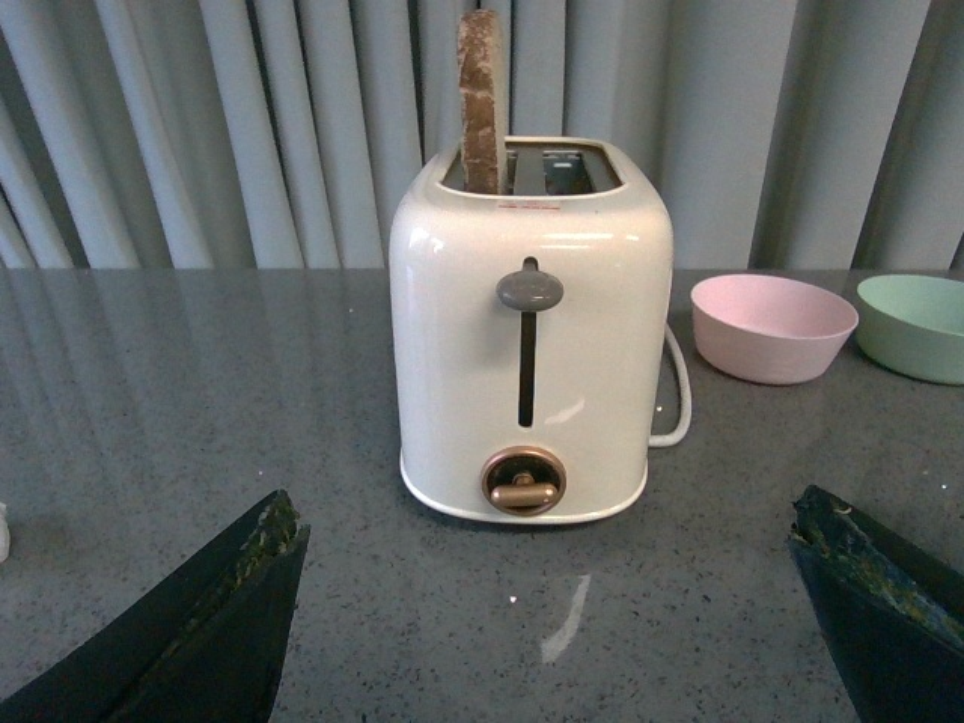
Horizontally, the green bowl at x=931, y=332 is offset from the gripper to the right.
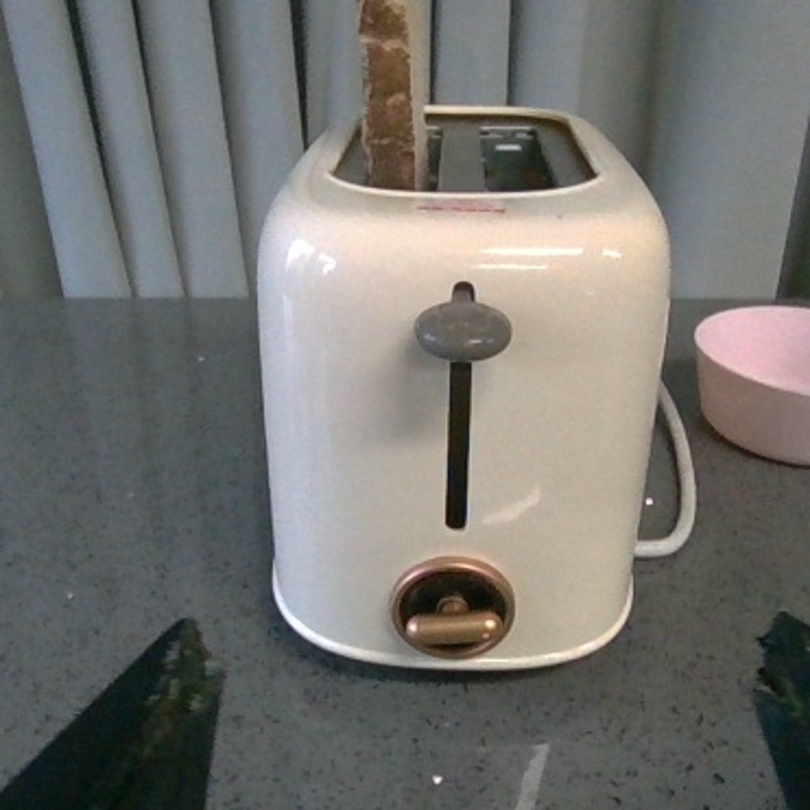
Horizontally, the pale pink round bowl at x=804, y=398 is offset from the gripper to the right.
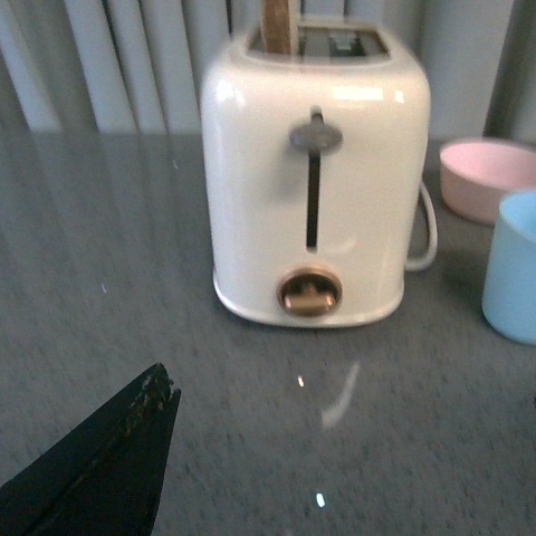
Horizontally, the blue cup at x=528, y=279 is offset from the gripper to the right.
